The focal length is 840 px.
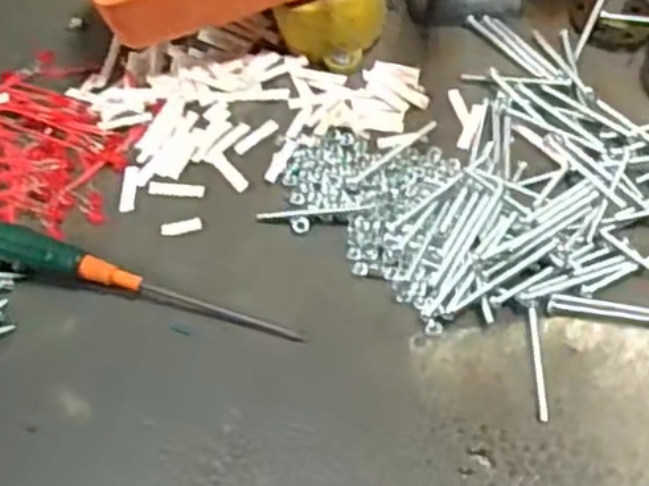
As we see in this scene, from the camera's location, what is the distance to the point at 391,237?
375mm

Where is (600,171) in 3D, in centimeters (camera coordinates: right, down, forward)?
(13.0, -3.4, 38.0)

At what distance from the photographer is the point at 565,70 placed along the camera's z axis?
42.9cm

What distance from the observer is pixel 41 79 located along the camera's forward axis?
46.3 centimetres

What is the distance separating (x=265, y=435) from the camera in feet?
1.099

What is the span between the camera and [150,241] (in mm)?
396

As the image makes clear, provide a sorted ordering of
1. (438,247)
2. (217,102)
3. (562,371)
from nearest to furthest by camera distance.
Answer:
(562,371), (438,247), (217,102)

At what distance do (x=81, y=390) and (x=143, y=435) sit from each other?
3.4 centimetres

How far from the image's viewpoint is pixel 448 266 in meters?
0.360

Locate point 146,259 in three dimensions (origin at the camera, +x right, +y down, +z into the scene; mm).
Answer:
(-77, 8, 390)

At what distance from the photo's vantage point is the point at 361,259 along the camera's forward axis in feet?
1.229

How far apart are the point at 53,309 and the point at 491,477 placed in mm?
200

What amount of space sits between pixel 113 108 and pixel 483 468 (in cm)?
26.0

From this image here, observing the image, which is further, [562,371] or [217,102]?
[217,102]

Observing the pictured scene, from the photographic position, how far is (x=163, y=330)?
366 millimetres

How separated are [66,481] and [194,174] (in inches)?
6.07

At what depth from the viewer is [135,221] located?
40.6 centimetres

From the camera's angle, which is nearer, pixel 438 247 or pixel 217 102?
pixel 438 247

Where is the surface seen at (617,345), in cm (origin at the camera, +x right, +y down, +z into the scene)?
(12.3, 4.3, 33.3)

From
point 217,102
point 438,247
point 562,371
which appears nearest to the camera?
point 562,371

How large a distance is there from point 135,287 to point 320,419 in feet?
0.330

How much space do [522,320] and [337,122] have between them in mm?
141
